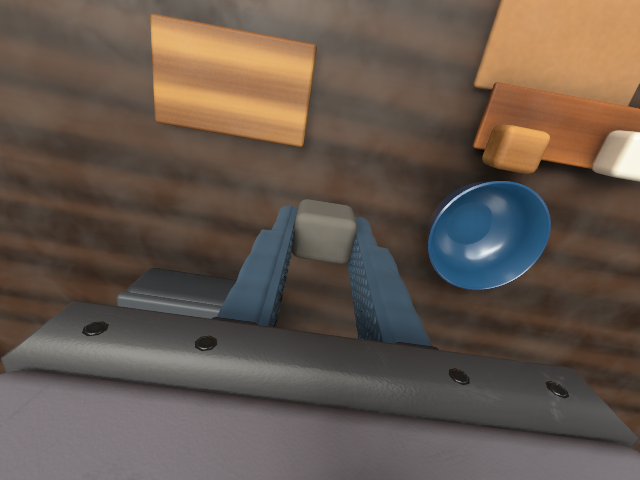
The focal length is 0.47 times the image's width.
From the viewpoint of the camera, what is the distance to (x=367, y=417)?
0.059 metres

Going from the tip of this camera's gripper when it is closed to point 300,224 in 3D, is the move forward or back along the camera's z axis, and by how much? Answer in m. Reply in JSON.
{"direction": "back", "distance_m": 0.038}

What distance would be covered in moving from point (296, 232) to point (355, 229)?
3.3 centimetres

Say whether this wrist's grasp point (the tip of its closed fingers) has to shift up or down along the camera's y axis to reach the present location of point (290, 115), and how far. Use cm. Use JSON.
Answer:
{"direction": "up", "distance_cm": 9.8}

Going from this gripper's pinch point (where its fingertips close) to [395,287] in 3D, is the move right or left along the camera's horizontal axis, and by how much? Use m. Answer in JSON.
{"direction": "right", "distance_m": 0.029}

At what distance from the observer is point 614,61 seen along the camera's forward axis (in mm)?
244

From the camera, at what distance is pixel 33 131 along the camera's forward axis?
280 millimetres

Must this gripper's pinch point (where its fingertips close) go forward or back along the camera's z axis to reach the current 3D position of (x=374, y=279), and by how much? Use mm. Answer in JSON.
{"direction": "back", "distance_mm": 77}

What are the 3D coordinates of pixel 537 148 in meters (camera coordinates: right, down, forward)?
(0.161, -0.068, 0.231)

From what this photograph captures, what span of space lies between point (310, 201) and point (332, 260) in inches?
1.57

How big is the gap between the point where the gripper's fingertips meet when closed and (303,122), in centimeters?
11.0

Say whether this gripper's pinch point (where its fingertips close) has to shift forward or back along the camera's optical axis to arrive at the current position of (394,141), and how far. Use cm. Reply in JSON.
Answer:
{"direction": "forward", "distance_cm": 6.8}

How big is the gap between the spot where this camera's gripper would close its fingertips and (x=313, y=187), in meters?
0.096

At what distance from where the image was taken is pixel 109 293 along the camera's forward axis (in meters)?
0.347

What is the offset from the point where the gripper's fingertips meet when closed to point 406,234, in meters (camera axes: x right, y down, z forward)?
(0.085, 0.002, 0.104)

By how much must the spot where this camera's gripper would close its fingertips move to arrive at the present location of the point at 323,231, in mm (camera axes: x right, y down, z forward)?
(0, 3, -37)

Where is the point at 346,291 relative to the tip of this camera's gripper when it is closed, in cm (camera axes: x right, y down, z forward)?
(2.7, 6.4, 13.2)

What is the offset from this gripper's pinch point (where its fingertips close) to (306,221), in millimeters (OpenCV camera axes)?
(-9, -2, -39)

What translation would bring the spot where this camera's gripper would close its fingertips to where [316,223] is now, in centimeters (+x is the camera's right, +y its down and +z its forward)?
(-0.4, -0.1, -3.8)

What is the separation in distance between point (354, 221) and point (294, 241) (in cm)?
3.5
